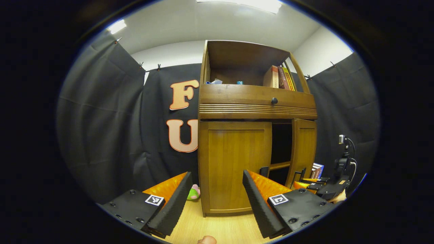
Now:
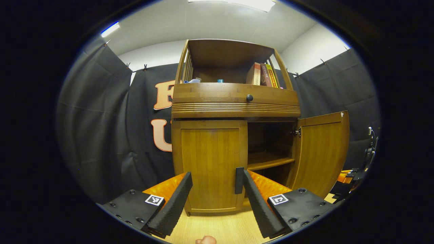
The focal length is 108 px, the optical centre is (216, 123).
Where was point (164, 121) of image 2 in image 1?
[181, 121]
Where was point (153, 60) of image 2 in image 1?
[166, 60]
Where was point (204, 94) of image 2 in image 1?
[232, 95]
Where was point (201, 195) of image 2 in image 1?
[222, 195]
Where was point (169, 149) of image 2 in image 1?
[186, 149]
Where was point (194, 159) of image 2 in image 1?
[220, 160]
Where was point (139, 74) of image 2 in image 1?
[152, 73]
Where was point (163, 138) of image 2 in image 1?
[179, 138]
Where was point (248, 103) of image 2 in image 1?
[273, 106]
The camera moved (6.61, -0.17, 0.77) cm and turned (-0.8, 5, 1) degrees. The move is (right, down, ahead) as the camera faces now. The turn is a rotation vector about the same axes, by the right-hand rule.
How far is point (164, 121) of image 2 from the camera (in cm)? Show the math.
Same point in image 1: (181, 121)
Lens distortion: small
With the camera's turn undone = (181, 121) rotated by (0.8, -5, -1) degrees = (170, 120)
Disparity in x = 170 - 164 = 6 px, too small to triangulate
Depth: about 86.3 cm
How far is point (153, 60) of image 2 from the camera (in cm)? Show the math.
Same point in image 1: (166, 60)
Lens distortion: too large to triangulate
Depth: about 100.8 cm
